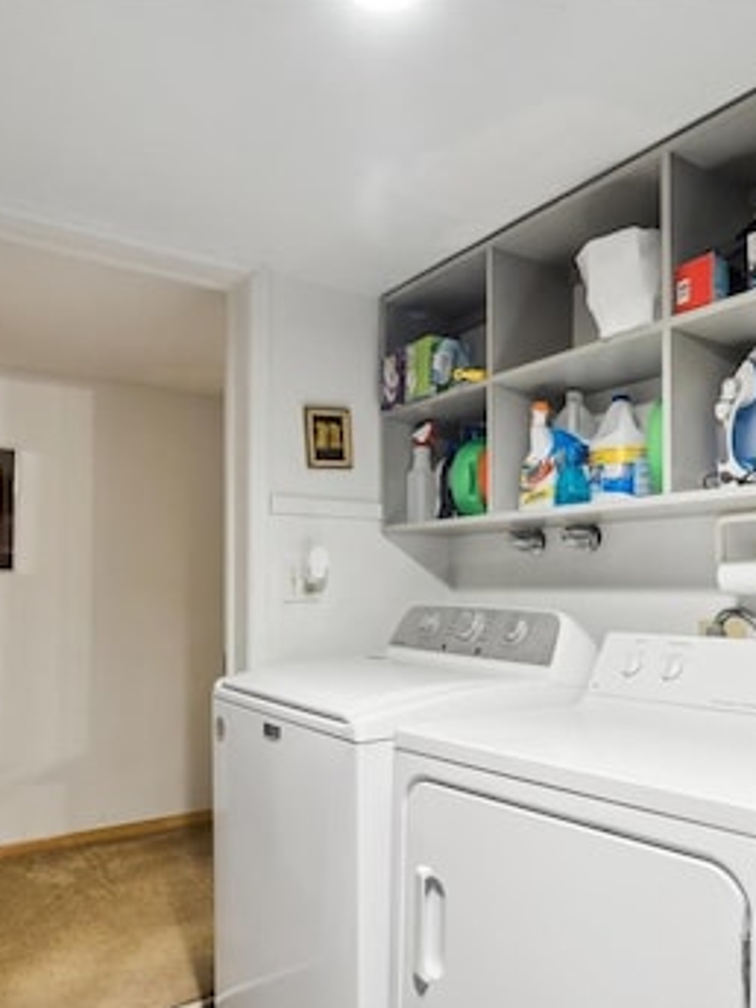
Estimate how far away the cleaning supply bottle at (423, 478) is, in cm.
244.1
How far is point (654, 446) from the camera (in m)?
1.804
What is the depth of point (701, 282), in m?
1.590
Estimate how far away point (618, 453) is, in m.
1.835
